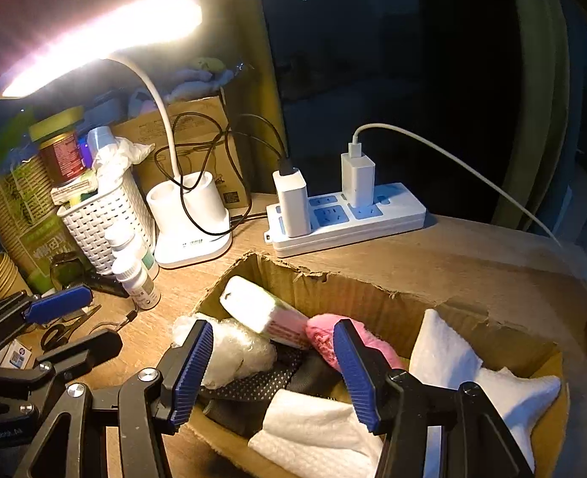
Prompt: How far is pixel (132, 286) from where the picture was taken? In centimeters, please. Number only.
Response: 22.5

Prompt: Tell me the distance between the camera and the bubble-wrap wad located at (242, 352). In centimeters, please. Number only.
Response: 14.1

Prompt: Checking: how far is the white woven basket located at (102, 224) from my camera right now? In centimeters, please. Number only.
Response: 25.4

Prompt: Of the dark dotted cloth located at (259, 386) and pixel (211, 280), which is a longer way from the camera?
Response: pixel (211, 280)

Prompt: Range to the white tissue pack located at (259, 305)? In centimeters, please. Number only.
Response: 15.1

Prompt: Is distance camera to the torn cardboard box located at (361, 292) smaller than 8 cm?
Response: no

